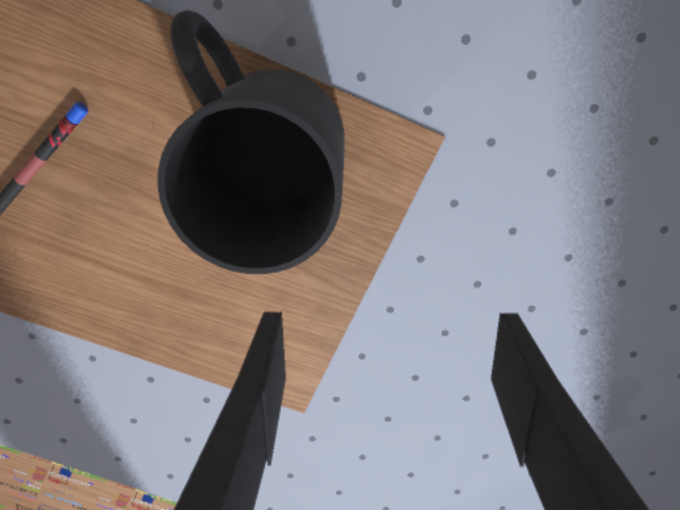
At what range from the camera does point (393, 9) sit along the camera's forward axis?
281 millimetres

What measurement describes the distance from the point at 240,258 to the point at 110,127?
123 mm

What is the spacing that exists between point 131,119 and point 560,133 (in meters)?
0.238

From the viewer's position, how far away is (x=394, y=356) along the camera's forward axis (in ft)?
1.229

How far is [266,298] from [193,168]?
112 millimetres

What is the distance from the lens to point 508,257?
0.341 m

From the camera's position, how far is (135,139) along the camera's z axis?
1.023 ft

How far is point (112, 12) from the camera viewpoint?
0.283 metres

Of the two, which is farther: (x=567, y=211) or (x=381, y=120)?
(x=567, y=211)

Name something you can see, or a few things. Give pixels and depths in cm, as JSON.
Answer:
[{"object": "pen", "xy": [33, 165], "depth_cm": 31.2}, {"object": "mug", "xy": [251, 161], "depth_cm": 31.2}]

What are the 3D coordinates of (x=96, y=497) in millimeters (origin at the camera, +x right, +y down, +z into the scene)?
(-629, 628, 1465)

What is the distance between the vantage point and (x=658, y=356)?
1.215 ft

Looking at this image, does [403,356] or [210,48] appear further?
[403,356]

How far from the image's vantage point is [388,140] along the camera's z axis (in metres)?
0.309

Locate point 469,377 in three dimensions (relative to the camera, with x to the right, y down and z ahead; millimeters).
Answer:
(89, 84, 381)

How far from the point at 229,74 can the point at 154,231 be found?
11.5 centimetres

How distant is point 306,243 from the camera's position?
253 millimetres

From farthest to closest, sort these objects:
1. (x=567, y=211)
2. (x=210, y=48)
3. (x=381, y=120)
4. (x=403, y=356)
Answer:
(x=403, y=356)
(x=567, y=211)
(x=381, y=120)
(x=210, y=48)
